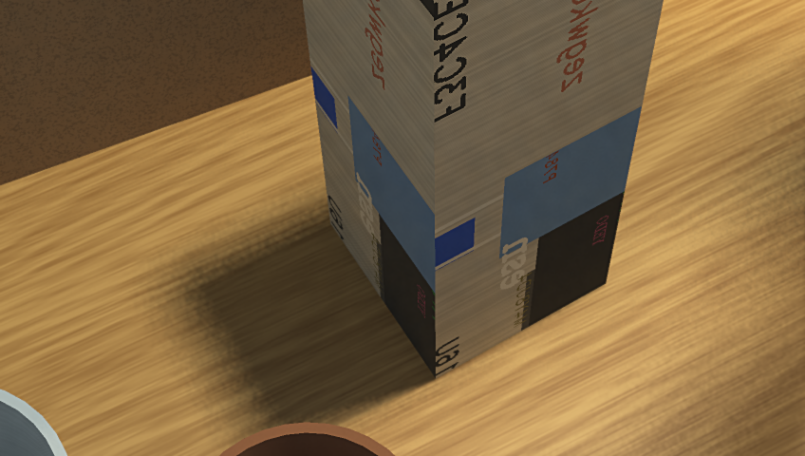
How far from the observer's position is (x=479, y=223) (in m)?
0.411

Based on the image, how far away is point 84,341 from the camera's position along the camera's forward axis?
0.492 metres

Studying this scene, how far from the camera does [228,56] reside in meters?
0.520

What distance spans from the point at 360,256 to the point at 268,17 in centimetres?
9.2

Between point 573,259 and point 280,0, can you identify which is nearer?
point 573,259

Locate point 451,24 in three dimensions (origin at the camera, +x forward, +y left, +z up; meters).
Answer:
(0.326, -0.011, 0.046)

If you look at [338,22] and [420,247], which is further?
[420,247]

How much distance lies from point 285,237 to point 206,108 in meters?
0.064

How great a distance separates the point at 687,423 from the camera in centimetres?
47.2

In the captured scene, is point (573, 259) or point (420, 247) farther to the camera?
point (573, 259)

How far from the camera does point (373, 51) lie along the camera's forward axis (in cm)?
37.2

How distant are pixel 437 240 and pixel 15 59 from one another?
6.58 inches

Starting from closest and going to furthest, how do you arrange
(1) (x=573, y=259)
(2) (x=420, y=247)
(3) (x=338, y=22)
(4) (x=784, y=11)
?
(3) (x=338, y=22) → (2) (x=420, y=247) → (1) (x=573, y=259) → (4) (x=784, y=11)

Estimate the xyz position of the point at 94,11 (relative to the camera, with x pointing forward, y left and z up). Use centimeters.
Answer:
(47.4, 10.2, 7.1)

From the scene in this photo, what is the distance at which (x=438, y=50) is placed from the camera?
13.06 inches

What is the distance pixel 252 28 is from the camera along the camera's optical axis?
20.19 inches

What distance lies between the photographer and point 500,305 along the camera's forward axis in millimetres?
464

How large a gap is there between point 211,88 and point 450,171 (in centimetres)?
17.8

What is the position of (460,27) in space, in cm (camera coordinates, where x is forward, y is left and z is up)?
(32.9, -1.3, 4.6)

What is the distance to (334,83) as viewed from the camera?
16.55 inches

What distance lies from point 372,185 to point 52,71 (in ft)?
0.421

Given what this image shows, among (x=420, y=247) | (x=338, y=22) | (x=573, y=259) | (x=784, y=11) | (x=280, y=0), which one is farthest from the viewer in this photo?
(x=784, y=11)

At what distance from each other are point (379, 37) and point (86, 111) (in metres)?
0.185
